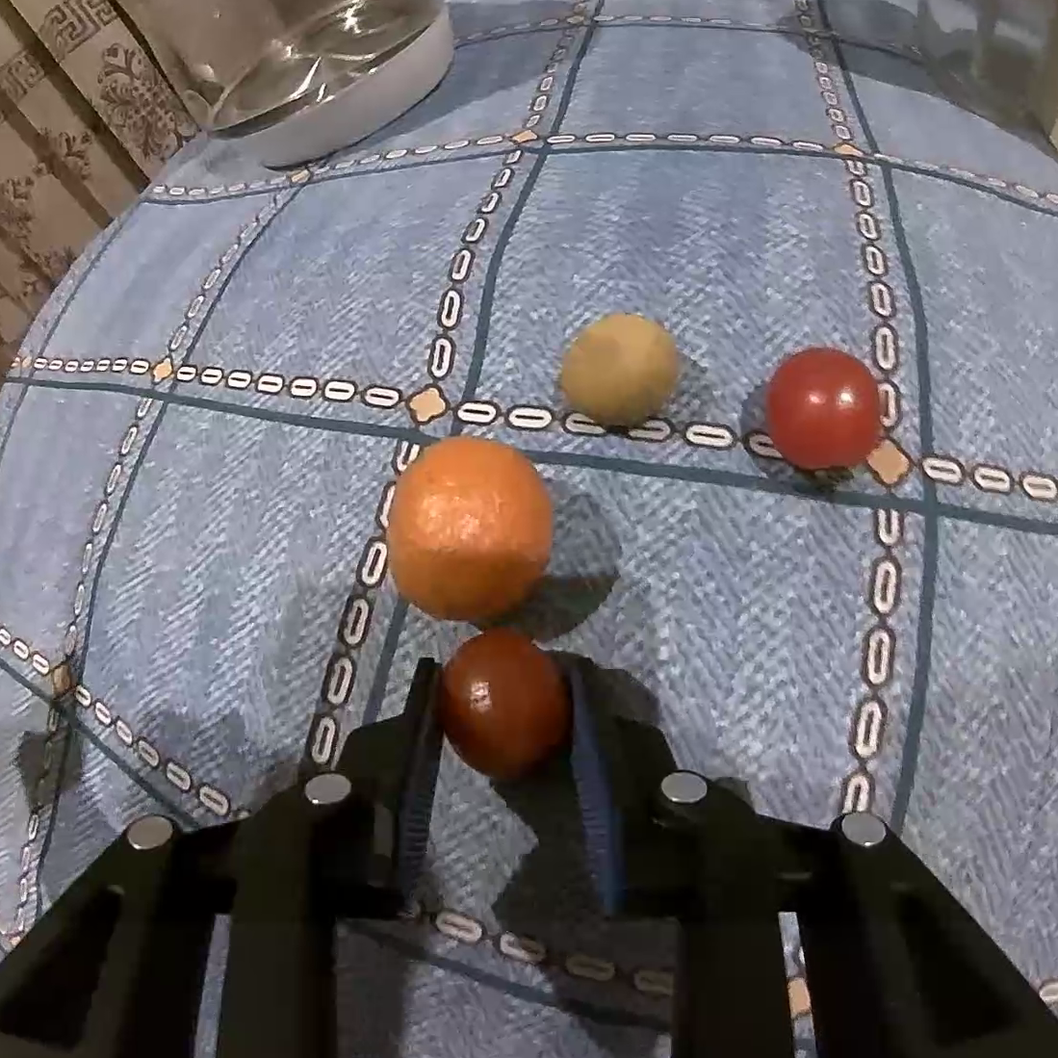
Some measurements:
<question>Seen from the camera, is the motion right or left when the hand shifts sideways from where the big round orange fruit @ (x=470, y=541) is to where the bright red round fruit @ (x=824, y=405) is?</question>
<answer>right</answer>
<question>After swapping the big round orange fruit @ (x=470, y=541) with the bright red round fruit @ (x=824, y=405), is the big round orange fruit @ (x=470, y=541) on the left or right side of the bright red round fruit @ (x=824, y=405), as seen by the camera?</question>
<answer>right</answer>
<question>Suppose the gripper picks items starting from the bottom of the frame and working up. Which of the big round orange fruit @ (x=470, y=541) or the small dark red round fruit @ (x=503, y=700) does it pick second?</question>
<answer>the big round orange fruit</answer>
